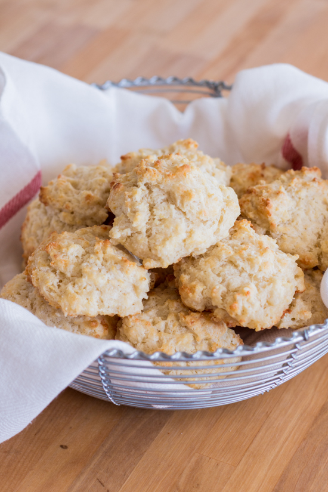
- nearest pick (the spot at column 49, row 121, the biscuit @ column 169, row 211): the biscuit @ column 169, row 211
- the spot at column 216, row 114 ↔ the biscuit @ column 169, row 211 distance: 7.1 inches
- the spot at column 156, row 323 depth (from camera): 16.5 inches
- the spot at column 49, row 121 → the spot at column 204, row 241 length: 8.0 inches
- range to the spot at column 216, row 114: 22.3 inches
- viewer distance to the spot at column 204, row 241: 16.1 inches
